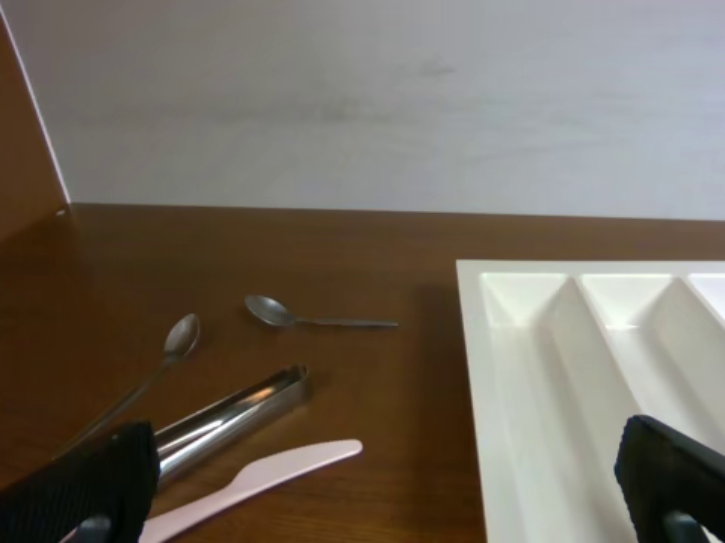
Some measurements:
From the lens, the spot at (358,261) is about 52.2cm away.
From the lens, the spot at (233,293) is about 48.2cm away.
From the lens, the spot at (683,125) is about 51.5cm away.
